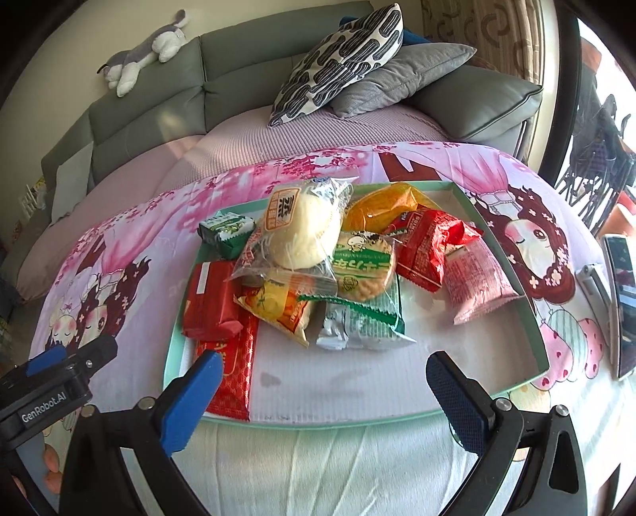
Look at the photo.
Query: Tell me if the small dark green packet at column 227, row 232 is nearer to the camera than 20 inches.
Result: Yep.
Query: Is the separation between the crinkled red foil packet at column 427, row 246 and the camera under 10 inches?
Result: Yep.
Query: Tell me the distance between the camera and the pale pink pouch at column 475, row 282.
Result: 6.3 inches.
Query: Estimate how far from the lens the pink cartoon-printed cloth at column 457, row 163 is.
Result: 12.6 inches.
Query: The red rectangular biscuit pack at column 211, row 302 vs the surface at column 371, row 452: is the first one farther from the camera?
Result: Yep.
